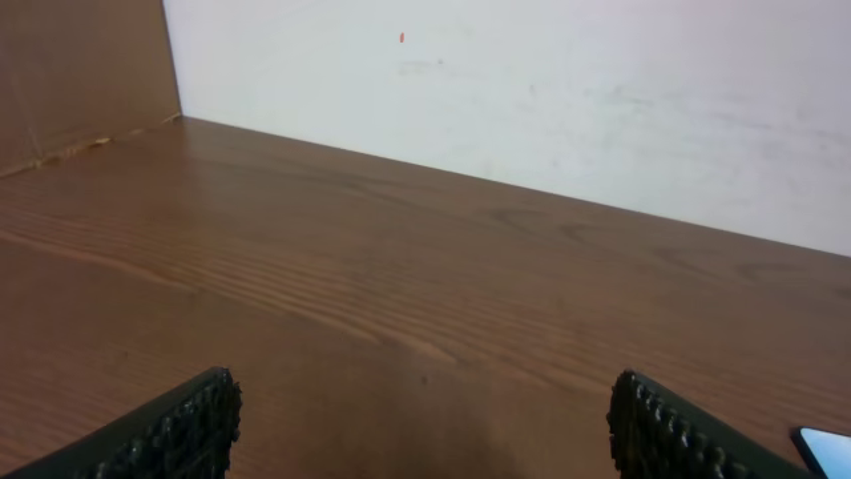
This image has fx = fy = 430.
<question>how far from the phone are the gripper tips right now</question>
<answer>13.6 inches</answer>
